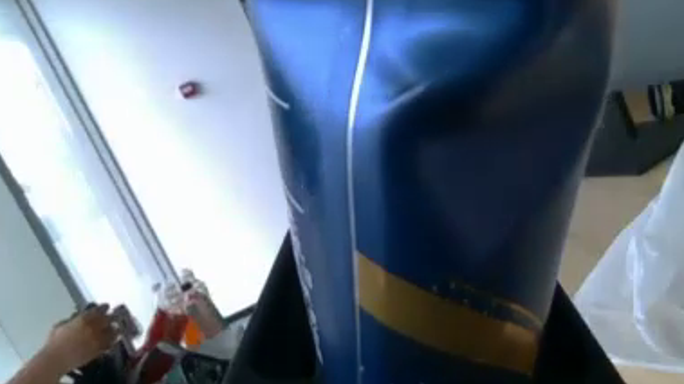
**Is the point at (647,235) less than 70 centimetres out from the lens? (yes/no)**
Yes

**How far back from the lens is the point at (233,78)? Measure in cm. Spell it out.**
Three hundred forty centimetres

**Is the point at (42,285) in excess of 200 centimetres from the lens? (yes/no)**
Yes

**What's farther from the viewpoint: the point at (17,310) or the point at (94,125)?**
The point at (94,125)

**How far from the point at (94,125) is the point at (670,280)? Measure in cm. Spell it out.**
Three hundred thirty-eight centimetres

